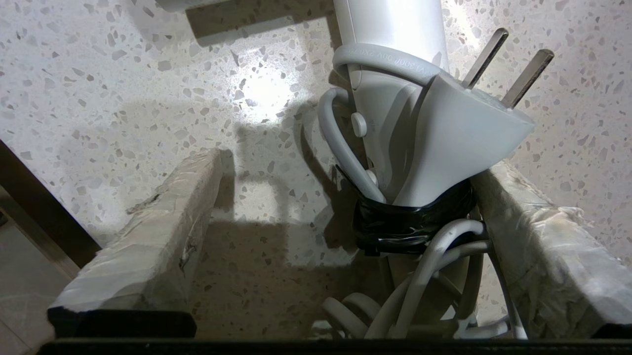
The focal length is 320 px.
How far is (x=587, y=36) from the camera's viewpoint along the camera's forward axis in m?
0.156

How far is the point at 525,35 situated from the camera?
0.154 m

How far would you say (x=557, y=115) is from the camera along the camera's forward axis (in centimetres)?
16.5

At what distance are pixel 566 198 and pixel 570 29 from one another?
89 millimetres

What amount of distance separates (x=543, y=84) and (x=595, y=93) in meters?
0.029

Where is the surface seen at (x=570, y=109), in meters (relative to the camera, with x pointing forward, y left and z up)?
(0.164, -0.131, 0.037)

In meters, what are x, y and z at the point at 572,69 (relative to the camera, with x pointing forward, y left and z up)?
(0.160, -0.128, 0.056)

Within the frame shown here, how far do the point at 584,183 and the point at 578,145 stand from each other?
0.073 ft

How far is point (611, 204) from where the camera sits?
0.586ft

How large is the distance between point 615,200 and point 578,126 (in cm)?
5.0

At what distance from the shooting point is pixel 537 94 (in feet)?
0.531

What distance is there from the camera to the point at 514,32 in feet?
0.505

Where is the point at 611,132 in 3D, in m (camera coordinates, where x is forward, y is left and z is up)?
(0.169, -0.156, 0.026)

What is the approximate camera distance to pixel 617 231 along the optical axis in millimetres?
183

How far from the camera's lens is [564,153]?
0.558ft

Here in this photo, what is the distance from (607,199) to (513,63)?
9.8 cm

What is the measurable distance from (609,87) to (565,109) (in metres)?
0.024

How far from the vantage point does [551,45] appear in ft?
0.512
